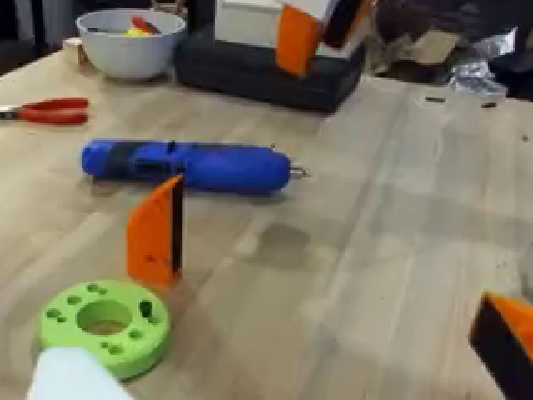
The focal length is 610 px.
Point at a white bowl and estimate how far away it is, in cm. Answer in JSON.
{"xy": [132, 59], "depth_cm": 81.2}
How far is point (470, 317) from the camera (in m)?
0.458
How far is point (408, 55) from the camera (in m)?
1.421
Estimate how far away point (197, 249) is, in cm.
51.8
